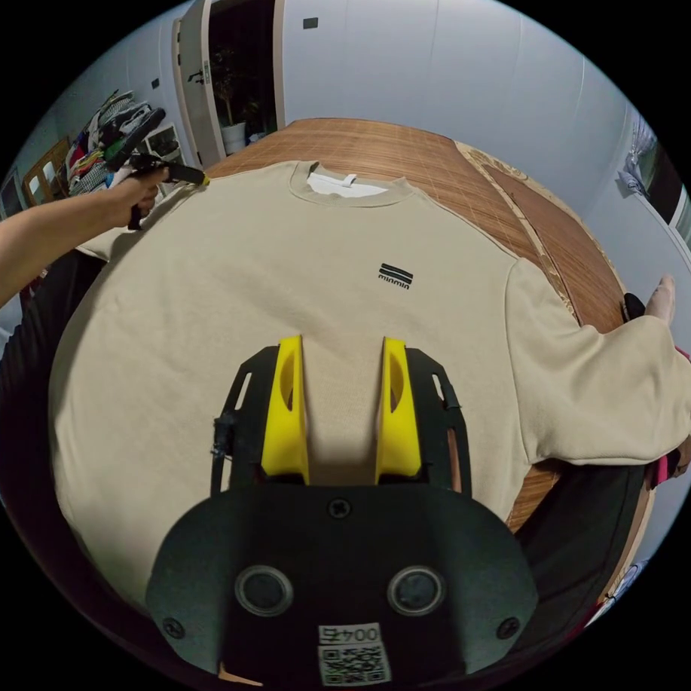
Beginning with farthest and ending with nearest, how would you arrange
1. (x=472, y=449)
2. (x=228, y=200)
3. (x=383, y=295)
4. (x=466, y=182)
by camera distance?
(x=466, y=182)
(x=228, y=200)
(x=383, y=295)
(x=472, y=449)

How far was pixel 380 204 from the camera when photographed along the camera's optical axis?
0.919 feet

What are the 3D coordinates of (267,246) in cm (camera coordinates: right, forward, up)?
(-9.5, 23.3, 12.2)

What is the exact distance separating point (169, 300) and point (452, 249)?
0.357 metres

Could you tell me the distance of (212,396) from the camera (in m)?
0.153

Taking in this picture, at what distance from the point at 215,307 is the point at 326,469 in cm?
18.4

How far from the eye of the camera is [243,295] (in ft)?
0.654

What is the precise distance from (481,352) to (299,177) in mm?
405

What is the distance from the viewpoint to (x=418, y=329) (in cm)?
19.0

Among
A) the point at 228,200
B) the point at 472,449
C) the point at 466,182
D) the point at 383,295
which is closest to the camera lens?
the point at 472,449

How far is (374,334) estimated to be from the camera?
18.6 centimetres

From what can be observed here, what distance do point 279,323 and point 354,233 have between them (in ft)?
0.507

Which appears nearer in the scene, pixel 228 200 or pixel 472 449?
pixel 472 449

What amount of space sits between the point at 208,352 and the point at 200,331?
0.086 ft

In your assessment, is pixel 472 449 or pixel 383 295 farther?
pixel 383 295

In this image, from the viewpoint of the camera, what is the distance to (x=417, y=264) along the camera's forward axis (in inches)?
9.01

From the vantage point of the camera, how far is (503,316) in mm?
198

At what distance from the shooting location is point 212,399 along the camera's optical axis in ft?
0.499

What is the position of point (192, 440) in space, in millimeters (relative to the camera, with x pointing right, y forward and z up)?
(-125, 135, -77)

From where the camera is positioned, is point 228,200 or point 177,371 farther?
point 228,200

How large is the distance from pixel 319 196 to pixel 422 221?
0.541 feet

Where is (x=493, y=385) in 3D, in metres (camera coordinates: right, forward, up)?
(0.136, 0.164, -0.036)

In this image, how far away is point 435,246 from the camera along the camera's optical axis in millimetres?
247
